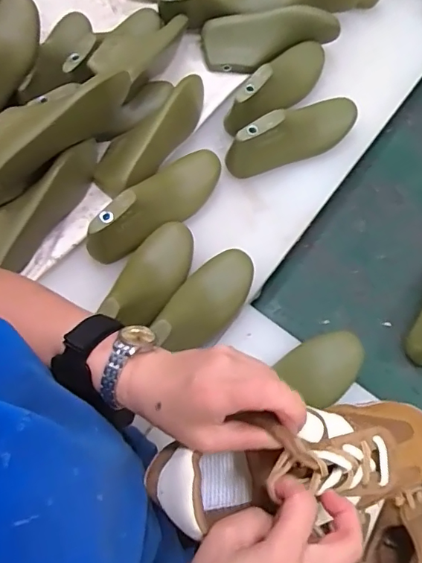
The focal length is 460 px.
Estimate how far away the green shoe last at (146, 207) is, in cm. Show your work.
Opposite edges: (87, 246), (221, 165)
Physical size ≈ 21.2 cm
Apparent size = √((221 − 87)² + (246 − 165)²) = 157 px
Distance from the camera = focal length × physical size ÷ apparent size = 460 × 21.2 ÷ 157 = 62.1 cm
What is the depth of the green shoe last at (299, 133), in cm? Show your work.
Opposite edges: (225, 158), (357, 114)
Physical size ≈ 20.7 cm
Apparent size = √((357 − 225)² + (158 − 114)²) = 139 px
Distance from the camera = focal length × physical size ÷ apparent size = 460 × 20.7 ÷ 139 = 68.5 cm
